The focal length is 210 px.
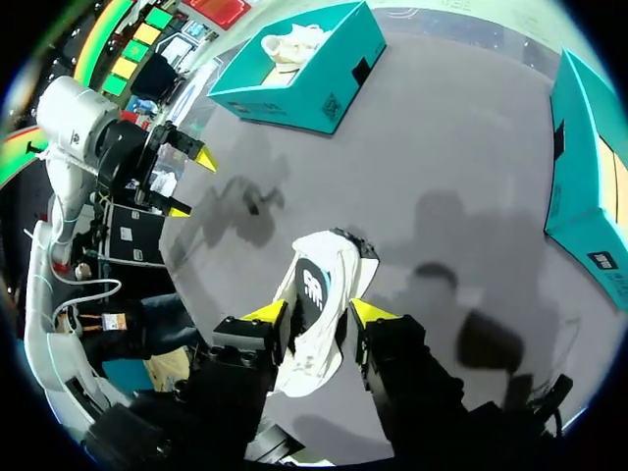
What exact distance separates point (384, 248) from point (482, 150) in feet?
0.717

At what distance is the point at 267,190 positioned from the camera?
0.423 meters

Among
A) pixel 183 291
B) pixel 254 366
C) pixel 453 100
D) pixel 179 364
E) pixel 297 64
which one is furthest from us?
pixel 179 364

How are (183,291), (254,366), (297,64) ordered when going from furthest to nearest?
(183,291) > (297,64) > (254,366)

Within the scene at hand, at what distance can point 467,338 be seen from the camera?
199 mm

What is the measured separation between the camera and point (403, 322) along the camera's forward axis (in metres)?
0.084

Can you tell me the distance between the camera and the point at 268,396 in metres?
0.334

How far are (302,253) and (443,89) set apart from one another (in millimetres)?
367

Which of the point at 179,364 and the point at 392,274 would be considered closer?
the point at 392,274

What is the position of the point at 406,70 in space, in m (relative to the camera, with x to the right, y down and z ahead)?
(0.177, -0.313, 0.303)

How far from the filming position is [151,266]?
1520mm

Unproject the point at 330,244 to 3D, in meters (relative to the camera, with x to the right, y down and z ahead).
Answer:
(0.013, 0.021, 0.229)

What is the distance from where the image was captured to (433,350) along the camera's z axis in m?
0.220

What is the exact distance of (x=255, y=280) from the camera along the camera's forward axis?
39.7 centimetres

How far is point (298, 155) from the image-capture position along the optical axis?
39.7 cm

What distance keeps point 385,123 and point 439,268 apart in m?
0.249

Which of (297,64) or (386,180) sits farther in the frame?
(297,64)

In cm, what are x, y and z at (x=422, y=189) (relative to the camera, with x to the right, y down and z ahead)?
(14.9, -5.2, 26.9)

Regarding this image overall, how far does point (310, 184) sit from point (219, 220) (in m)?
0.281

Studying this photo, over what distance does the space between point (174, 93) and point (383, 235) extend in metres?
7.771

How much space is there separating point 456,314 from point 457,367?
86 millimetres

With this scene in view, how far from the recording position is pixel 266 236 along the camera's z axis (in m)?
0.402

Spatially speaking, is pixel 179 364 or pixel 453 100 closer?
pixel 453 100
